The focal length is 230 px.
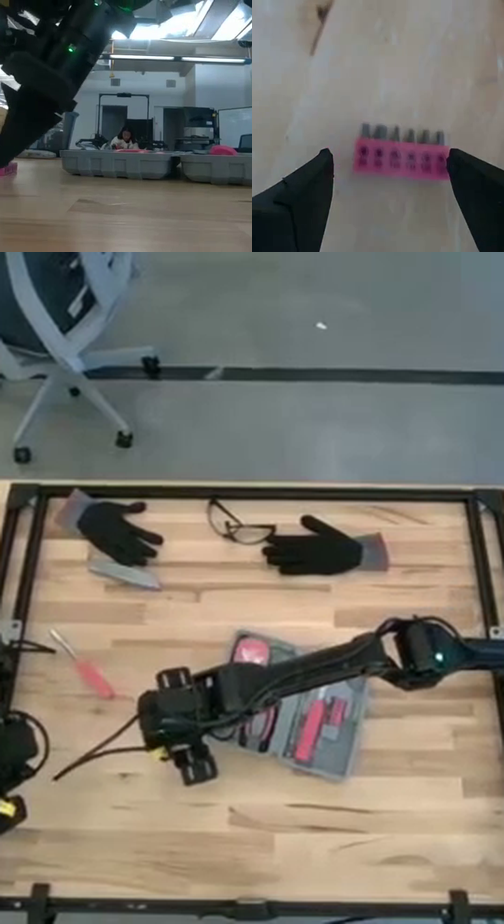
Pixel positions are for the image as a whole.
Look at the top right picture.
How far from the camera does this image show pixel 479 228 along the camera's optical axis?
8.2 cm

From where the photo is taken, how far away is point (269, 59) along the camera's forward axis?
0.127 meters

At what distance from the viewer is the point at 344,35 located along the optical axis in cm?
13.3

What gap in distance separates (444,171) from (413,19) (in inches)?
3.63

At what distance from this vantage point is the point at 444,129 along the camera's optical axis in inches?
5.16

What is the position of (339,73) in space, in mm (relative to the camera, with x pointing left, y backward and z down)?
(22, -130, -30)

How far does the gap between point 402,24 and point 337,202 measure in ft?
0.363

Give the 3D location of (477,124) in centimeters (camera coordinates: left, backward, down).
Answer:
(-5.8, -13.3, -0.1)

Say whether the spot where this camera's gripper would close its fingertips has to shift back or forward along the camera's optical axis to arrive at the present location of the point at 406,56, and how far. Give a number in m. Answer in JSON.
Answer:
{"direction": "forward", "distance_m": 0.026}

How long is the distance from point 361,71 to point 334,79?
1.6cm

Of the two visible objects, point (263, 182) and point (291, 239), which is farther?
point (263, 182)

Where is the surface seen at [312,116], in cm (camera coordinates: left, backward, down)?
(3.6, -12.5, -0.5)

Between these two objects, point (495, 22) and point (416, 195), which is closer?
point (416, 195)

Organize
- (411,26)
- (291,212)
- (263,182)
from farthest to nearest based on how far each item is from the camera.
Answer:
(411,26) → (263,182) → (291,212)

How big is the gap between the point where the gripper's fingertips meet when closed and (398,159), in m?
0.012

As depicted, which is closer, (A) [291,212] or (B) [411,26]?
(A) [291,212]

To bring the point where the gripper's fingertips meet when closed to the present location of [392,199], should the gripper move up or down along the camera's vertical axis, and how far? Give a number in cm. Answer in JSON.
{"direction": "down", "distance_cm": 2.1}

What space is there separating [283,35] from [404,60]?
7.2cm

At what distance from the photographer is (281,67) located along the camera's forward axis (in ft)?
0.416

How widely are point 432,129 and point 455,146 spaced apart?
1.7cm

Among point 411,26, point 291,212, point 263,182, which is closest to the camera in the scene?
point 291,212

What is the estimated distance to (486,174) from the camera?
79mm

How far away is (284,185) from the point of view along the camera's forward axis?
6.8cm

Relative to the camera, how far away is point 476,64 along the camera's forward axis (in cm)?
13.9

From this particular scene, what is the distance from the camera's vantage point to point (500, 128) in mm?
134

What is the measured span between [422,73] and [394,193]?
71 mm

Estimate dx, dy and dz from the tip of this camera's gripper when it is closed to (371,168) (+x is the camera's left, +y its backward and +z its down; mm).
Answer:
(11, -10, 3)
